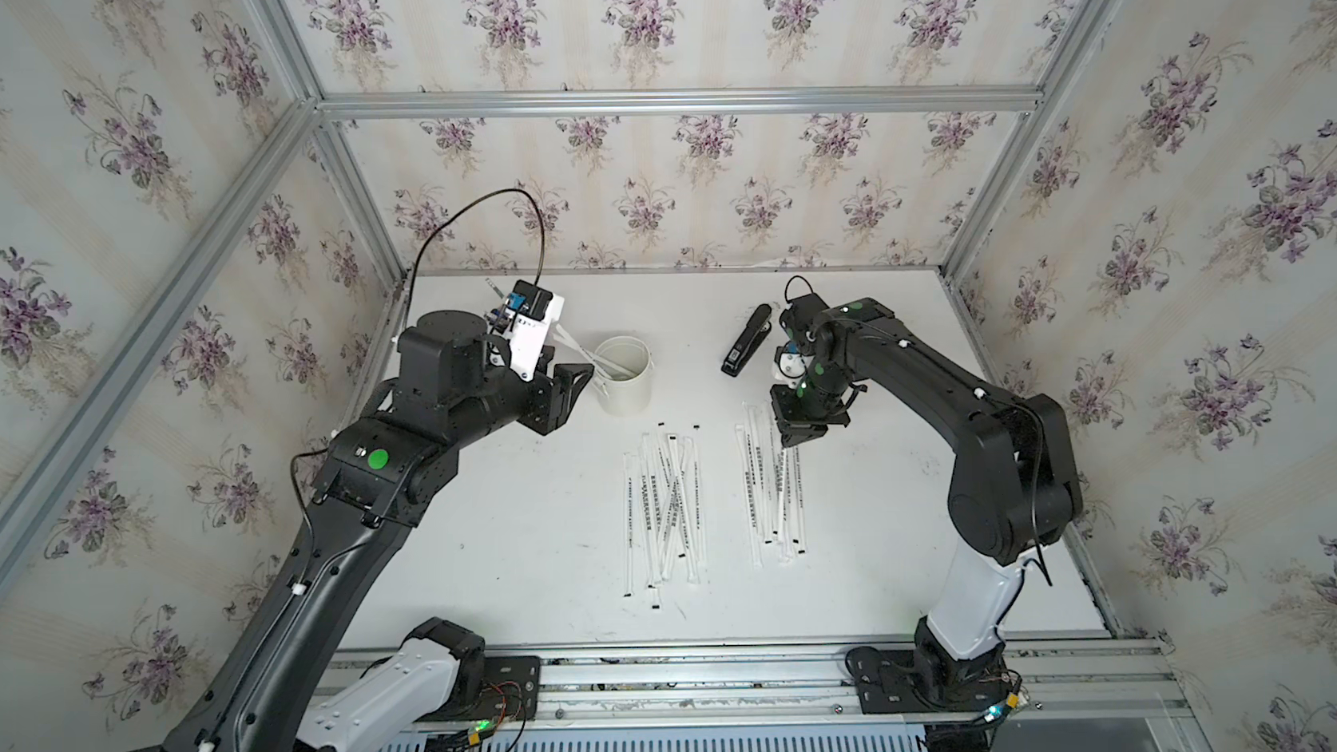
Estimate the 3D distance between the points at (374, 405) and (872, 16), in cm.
88.8
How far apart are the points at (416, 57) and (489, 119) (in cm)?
14.4
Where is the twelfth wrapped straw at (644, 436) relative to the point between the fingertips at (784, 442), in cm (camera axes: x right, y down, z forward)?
-21.5, 1.0, 10.4
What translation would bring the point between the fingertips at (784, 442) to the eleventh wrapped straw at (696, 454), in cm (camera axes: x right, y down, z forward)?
-12.8, 3.5, 7.4
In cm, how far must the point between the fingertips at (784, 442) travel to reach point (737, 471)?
10.5
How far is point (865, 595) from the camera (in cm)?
83.5
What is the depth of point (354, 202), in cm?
109.4
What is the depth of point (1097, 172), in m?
0.892
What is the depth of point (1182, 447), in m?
0.755
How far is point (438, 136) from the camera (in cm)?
102.8
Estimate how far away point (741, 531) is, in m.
0.879
